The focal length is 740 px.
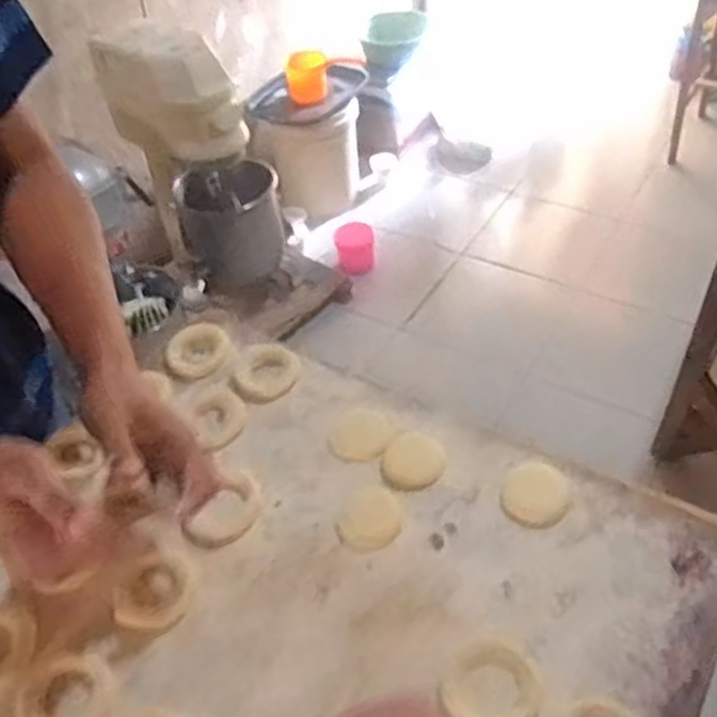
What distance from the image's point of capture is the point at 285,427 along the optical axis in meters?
0.712

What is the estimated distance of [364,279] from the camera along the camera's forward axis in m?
2.198

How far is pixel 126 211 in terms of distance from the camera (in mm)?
2008

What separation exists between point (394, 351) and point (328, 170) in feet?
2.449

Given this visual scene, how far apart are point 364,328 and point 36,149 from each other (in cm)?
150.2

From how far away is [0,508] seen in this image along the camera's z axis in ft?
1.621

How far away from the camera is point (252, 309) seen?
2.129 meters

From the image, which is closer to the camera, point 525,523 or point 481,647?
point 481,647

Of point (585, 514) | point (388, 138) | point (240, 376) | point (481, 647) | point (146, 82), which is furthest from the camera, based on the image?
point (388, 138)

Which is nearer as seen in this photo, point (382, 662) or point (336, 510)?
point (382, 662)

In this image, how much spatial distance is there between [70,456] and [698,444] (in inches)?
54.17

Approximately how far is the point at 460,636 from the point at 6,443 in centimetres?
34.3

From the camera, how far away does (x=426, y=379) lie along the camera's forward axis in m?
2.127

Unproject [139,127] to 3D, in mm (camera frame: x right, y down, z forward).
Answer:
(-535, -568, 1868)

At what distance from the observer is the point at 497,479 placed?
0.631m

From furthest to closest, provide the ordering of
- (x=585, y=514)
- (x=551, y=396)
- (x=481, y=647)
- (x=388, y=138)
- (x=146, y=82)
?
(x=388, y=138) > (x=551, y=396) > (x=146, y=82) > (x=585, y=514) > (x=481, y=647)

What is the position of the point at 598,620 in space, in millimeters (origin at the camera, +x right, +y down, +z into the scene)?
(178, 195, 535)

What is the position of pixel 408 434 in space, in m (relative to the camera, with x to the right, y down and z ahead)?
(0.046, 0.070, 0.672)

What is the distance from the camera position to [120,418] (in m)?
0.556

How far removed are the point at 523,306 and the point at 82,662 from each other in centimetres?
197.5

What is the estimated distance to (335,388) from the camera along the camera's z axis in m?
0.733

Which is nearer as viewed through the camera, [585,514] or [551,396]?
[585,514]

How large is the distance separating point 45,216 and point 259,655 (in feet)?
1.407
